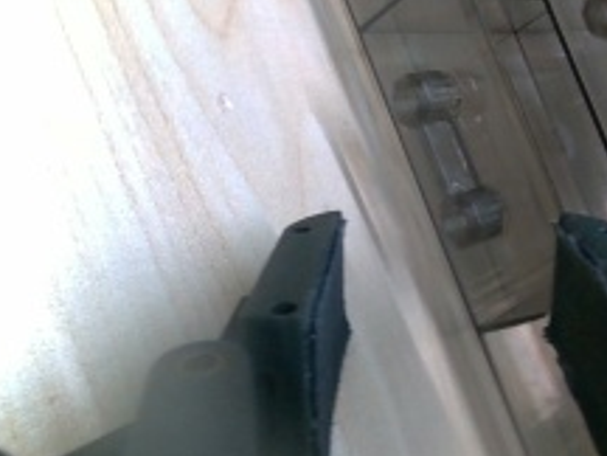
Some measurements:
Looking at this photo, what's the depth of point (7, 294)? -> approx. 0.087 meters
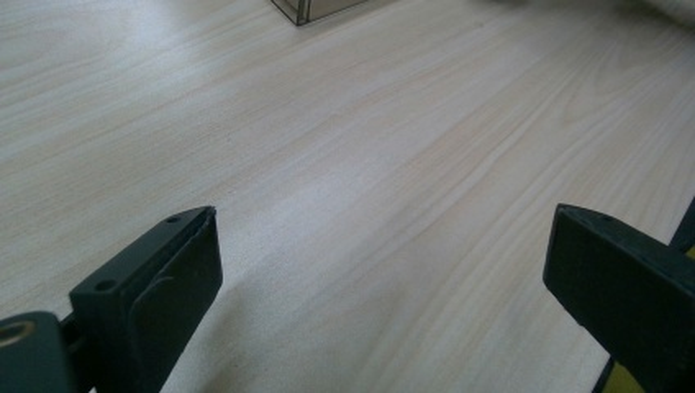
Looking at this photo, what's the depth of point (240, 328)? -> approx. 0.114 meters
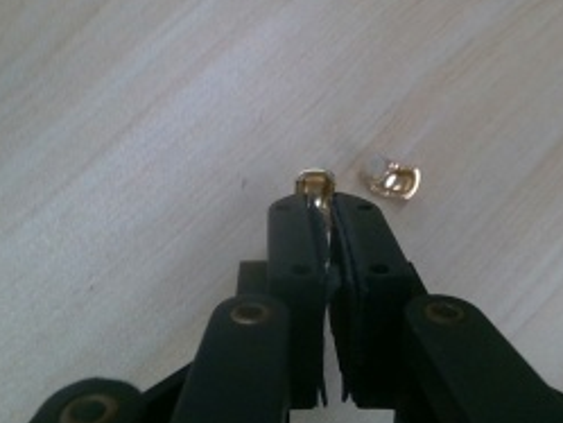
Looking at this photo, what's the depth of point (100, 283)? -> approx. 0.118 meters
